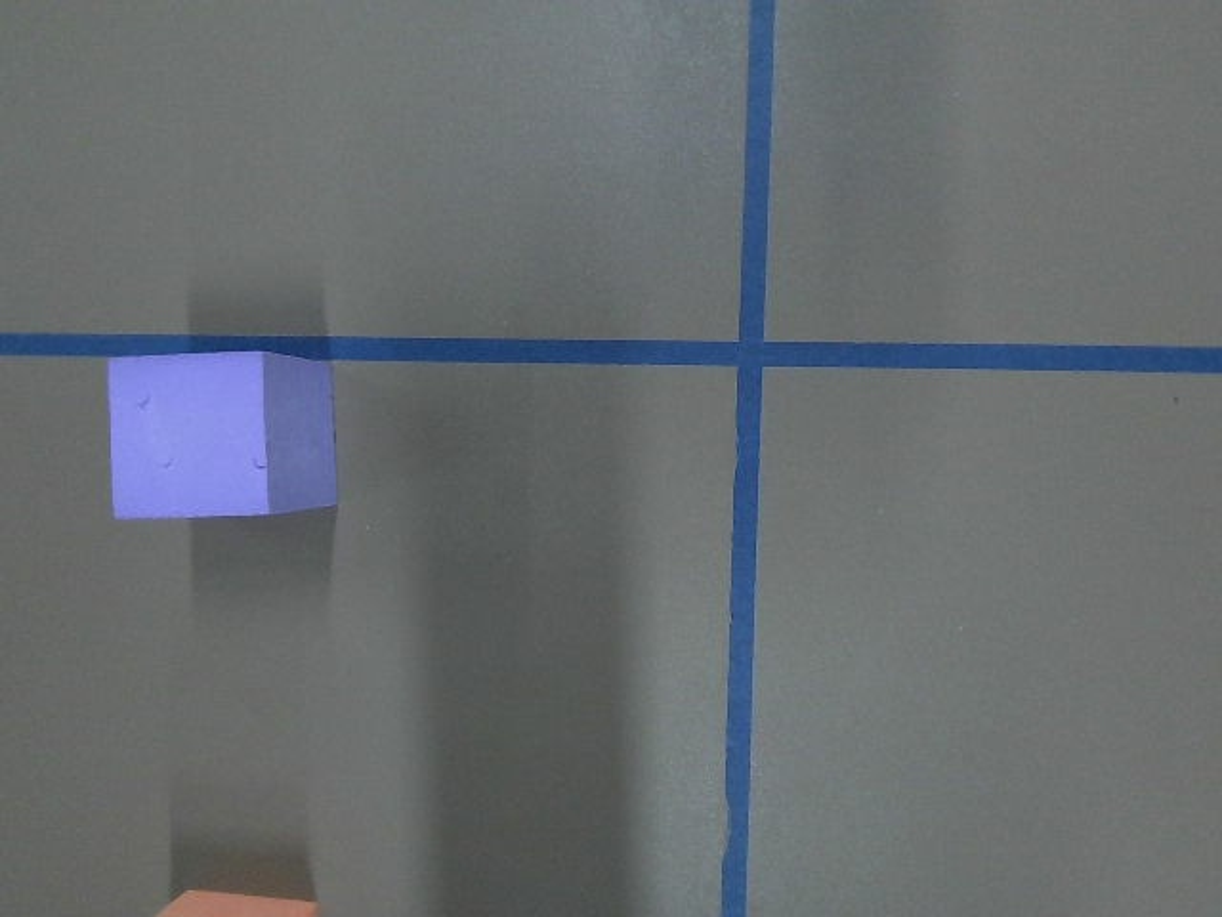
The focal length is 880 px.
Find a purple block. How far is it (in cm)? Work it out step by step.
Pixel: (218, 434)
Edges: (219, 354), (225, 515)
Apparent size = √((225 − 219)² + (515 − 354)²) = 161 px
Actual size ≈ 5.9 cm
Distance = focal length × actual size ÷ apparent size = 880 × 5.9 ÷ 161 = 32.2 cm
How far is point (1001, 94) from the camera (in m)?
0.35
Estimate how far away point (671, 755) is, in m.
0.36
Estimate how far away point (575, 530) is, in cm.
36.9
